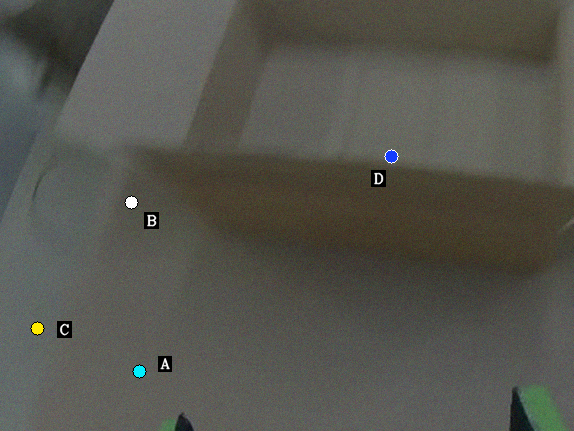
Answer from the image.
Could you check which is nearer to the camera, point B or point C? point B
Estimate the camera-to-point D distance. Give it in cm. 61.2
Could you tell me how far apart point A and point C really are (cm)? 125.6
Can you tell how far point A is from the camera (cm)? 58.0
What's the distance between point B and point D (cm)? 30.5
